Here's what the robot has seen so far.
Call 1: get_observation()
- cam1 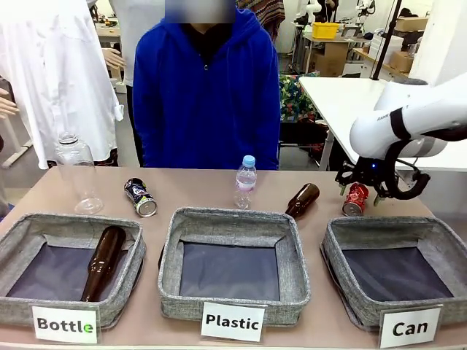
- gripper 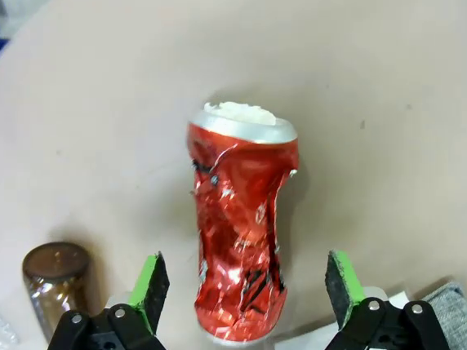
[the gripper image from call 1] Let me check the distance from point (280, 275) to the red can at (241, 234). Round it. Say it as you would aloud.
Four centimetres.
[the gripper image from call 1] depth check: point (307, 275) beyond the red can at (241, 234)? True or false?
True.
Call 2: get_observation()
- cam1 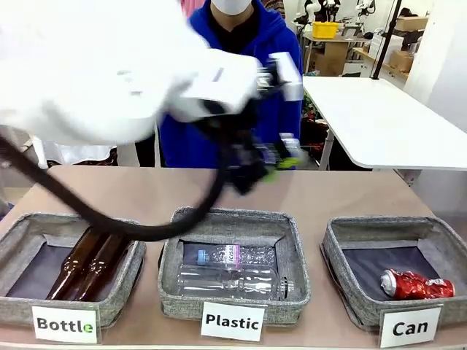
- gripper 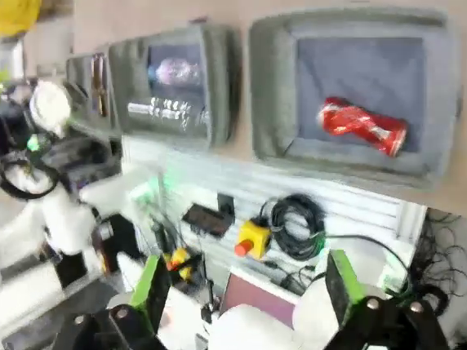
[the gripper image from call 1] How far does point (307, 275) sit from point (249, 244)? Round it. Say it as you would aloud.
Eight centimetres.
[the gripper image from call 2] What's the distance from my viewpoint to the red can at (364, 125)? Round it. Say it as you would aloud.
Thirty-seven centimetres.
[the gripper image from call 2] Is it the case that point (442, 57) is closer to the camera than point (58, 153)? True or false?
True.
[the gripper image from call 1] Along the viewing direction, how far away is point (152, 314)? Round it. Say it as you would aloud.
Eleven centimetres.
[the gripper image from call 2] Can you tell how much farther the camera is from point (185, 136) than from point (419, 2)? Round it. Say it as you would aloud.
Thirty centimetres.
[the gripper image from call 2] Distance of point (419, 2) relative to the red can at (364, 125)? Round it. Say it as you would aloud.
Twenty centimetres.
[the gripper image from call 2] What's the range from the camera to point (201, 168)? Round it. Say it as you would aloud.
Eighty-seven centimetres.
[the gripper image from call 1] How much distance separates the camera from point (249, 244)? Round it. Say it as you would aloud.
Fourteen centimetres.
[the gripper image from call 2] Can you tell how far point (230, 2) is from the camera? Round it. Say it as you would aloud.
Forty-nine centimetres.
